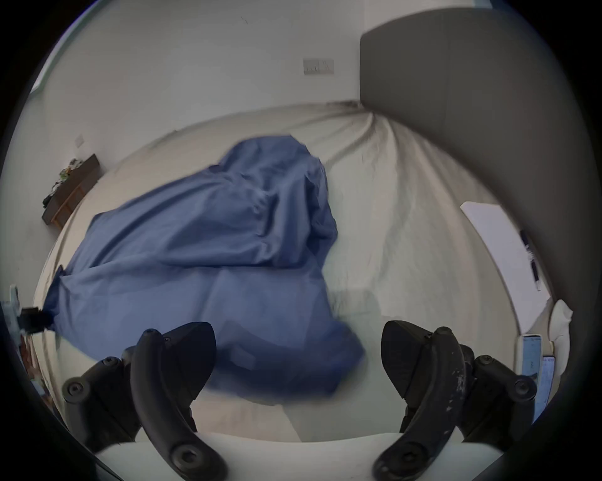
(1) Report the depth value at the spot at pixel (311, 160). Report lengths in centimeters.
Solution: about 30.3 cm
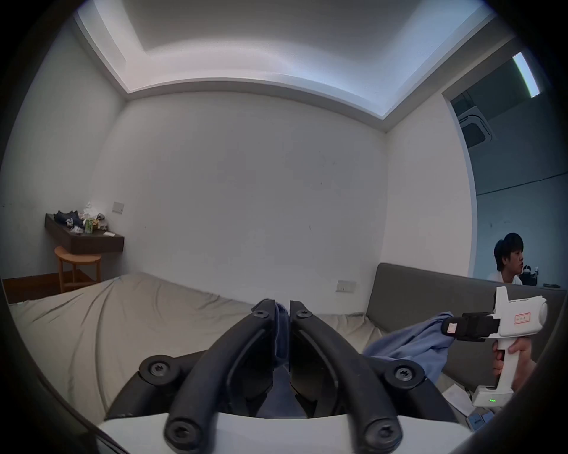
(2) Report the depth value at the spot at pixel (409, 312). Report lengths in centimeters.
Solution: about 78.1 cm
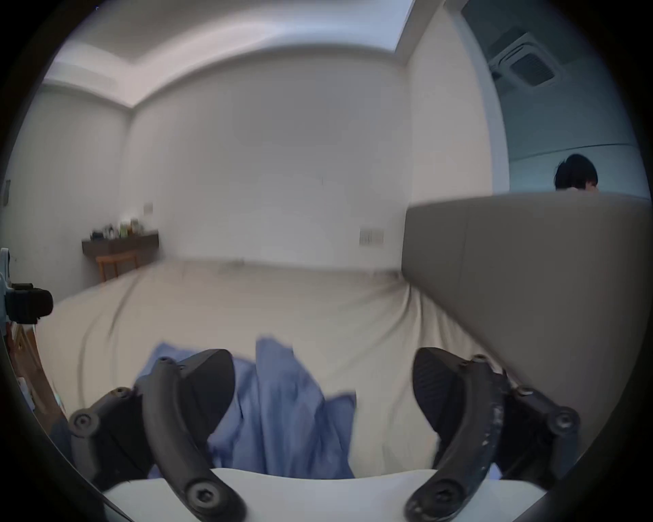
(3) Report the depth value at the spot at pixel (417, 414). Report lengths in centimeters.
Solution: about 29.9 cm
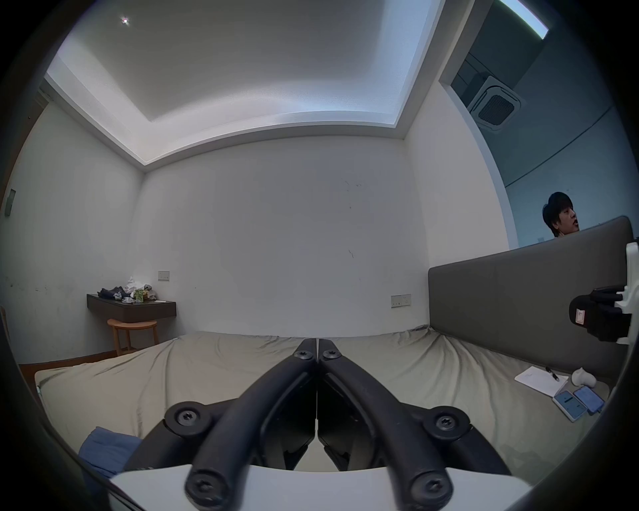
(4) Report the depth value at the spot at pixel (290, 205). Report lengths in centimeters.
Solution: about 155.5 cm
